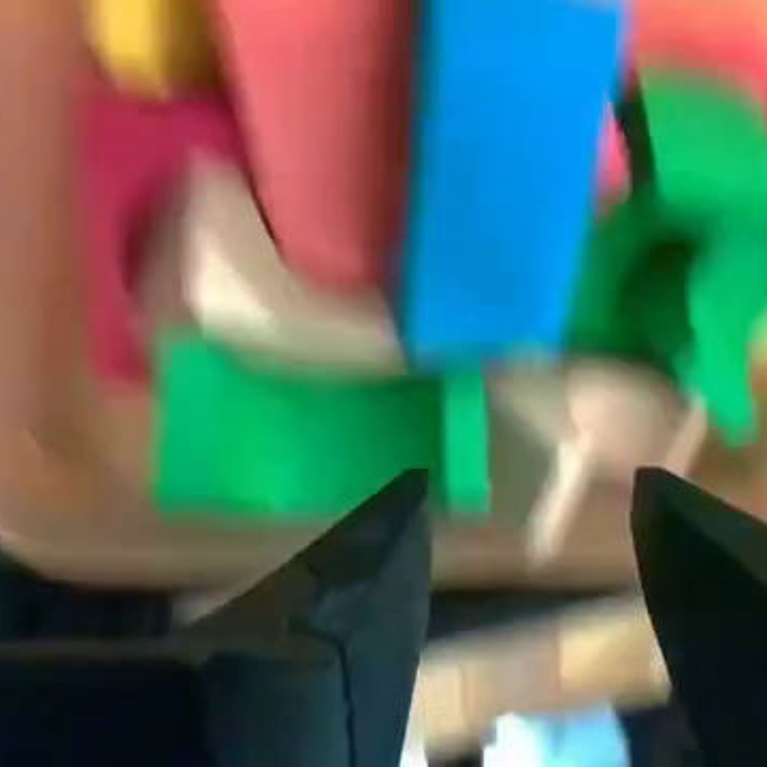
horizontal and vertical TCP correction for the blue bar seen at (512, 158) (m; positive means right and up)	(-0.005, 0.051)
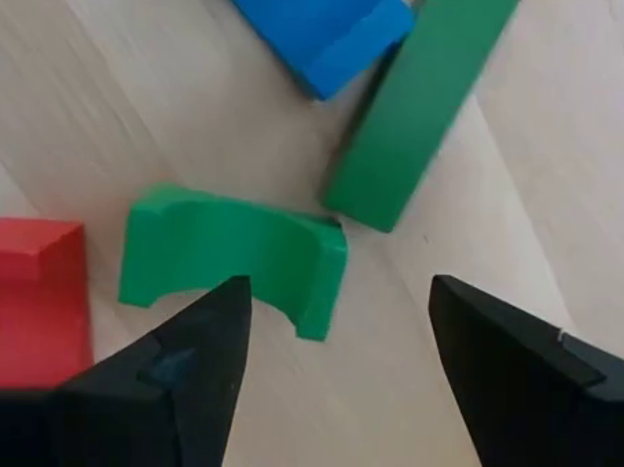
horizontal and vertical TCP correction for the red block seen at (19, 297) (m; count right and up as positive)	(-0.095, -0.011)
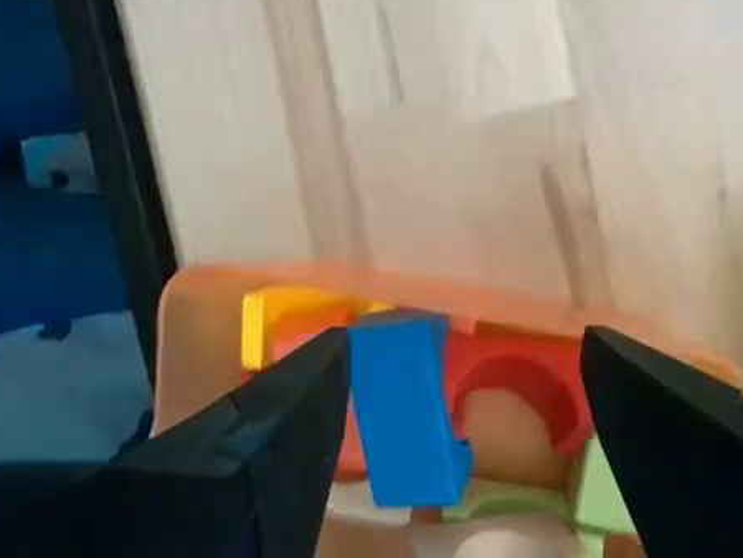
horizontal and vertical TCP correction for the blue wooden block seen at (400, 401) (m; use signs: + is right and up)	(-0.018, -0.048)
